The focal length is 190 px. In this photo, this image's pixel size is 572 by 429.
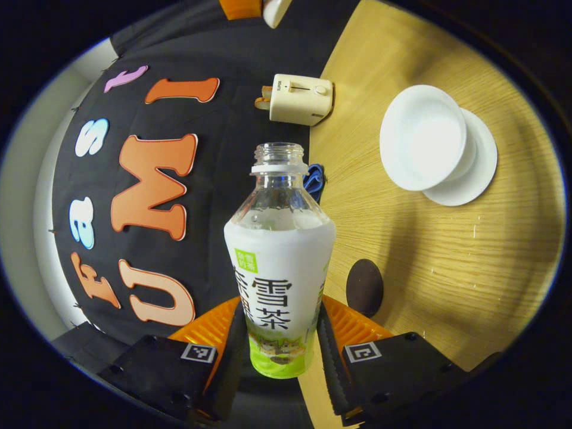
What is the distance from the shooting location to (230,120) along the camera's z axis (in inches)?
21.56

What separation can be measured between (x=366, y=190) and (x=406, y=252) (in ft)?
0.40

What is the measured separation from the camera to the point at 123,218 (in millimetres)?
468

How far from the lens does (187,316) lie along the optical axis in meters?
0.52

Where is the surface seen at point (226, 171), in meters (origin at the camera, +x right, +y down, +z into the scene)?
(-0.178, -0.147, 0.544)

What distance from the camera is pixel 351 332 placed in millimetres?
85

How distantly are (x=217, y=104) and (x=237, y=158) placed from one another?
0.830 feet

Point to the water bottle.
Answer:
[279,262]

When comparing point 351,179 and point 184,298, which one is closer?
point 351,179

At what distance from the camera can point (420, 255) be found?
14.8 cm

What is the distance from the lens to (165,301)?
51.2 cm

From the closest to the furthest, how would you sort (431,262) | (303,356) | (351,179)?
(303,356) → (431,262) → (351,179)

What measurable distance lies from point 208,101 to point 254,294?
0.70 m

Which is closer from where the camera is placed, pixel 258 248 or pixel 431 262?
pixel 258 248

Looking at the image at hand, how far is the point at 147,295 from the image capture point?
50.2 cm

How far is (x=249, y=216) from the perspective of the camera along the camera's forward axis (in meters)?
0.09

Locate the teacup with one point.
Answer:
(422, 143)

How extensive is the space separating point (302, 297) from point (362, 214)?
0.689 feet

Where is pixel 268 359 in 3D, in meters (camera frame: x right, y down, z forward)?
(-0.012, 0.125, 0.104)
